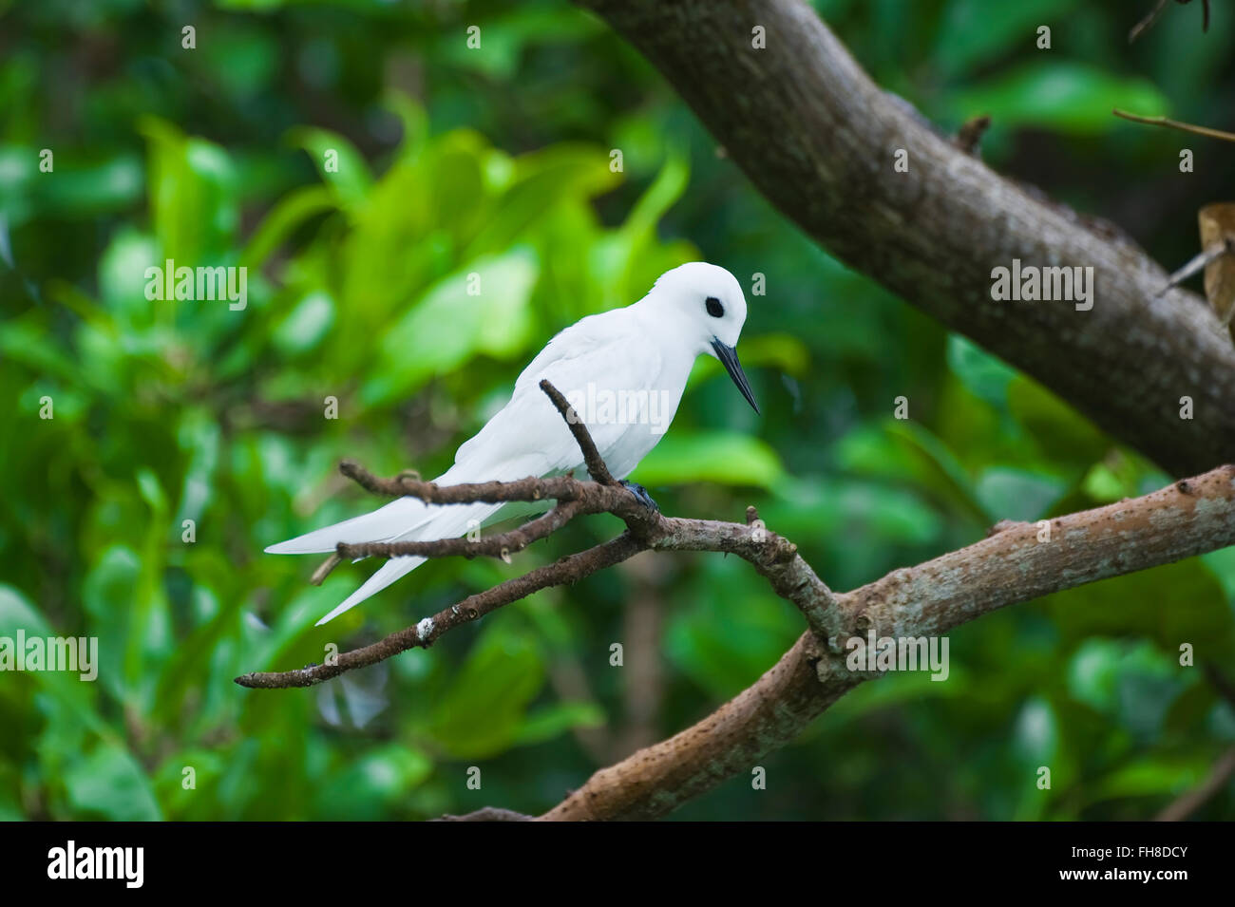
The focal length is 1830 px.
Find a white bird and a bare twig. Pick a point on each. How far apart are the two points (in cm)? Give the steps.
White bird: pixel (603, 395), depth ~ 81.3 cm
Bare twig: pixel (455, 614), depth ~ 77.8 cm
Offset in the image plane ~ 11.4 cm
Depth offset = 81.3 - 77.8 = 3.5 cm
Total distance = sqrt(offset in the image plane**2 + depth offset**2) = sqrt(11.4**2 + 3.5**2) = 11.9 cm
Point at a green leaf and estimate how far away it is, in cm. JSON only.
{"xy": [711, 461], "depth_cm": 137.5}
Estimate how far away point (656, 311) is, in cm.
82.6
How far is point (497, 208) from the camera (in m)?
1.349
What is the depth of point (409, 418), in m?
1.507
